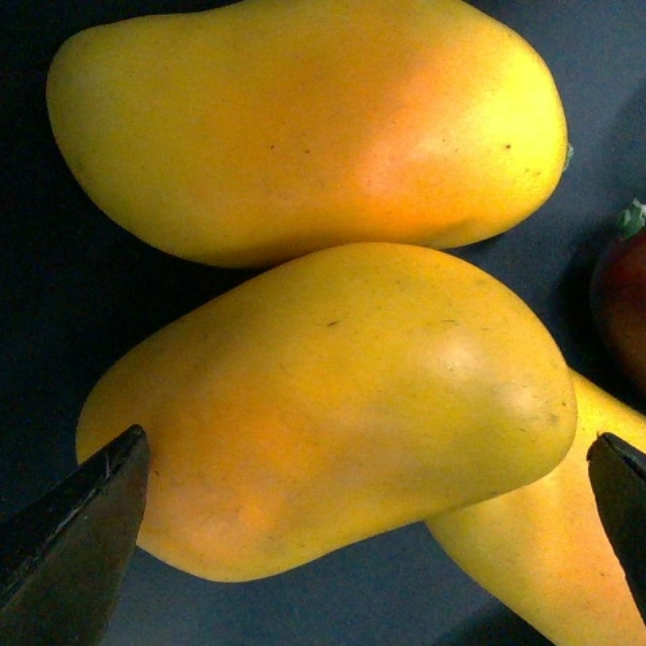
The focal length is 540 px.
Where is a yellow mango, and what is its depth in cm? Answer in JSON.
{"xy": [250, 133], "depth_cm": 10.1}
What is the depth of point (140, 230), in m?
0.117
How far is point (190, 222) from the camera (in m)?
0.110
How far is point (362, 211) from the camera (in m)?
0.107
